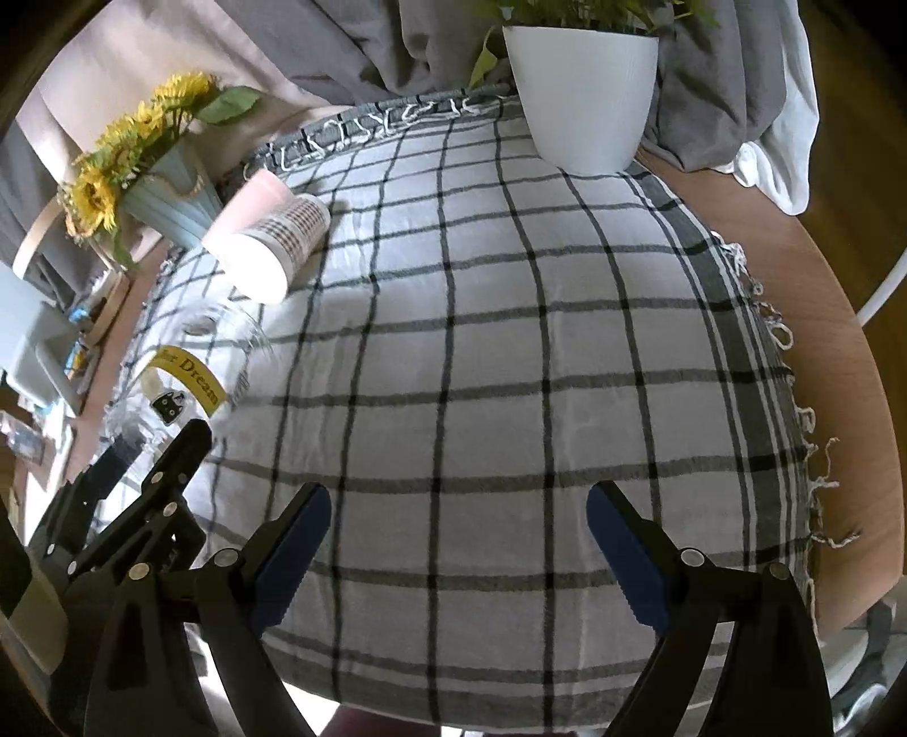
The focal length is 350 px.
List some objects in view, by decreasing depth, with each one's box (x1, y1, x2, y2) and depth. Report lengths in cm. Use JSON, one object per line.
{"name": "paper cup", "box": [217, 194, 331, 304], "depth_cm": 23.2}
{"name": "checkered tablecloth", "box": [121, 98, 809, 731], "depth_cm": 21.7}

